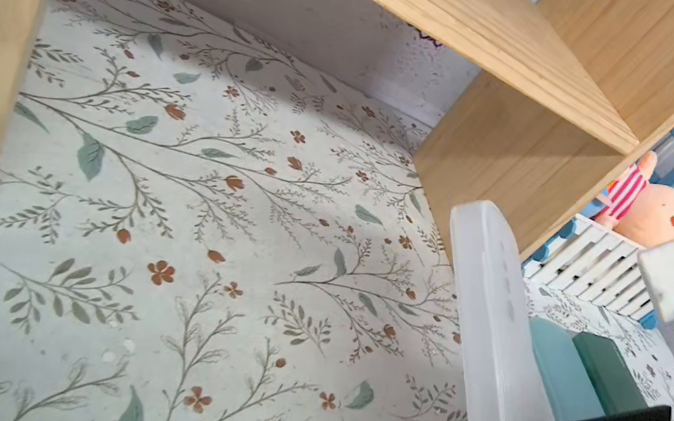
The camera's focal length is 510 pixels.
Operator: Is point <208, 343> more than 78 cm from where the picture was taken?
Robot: No
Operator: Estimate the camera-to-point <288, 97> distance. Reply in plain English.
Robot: Roughly 53.7 cm.
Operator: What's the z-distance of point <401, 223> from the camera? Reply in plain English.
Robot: It's about 50.8 cm away.
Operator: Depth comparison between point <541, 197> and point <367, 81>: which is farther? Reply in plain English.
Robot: Point <367, 81> is farther.
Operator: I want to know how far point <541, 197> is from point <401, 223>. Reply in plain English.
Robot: The distance is about 14.0 cm.
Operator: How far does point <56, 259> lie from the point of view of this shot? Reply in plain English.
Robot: Around 31.6 cm.
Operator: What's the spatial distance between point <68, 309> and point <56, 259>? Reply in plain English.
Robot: Close to 3.0 cm.
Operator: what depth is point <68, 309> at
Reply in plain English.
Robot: It's roughly 30.2 cm from the lens.
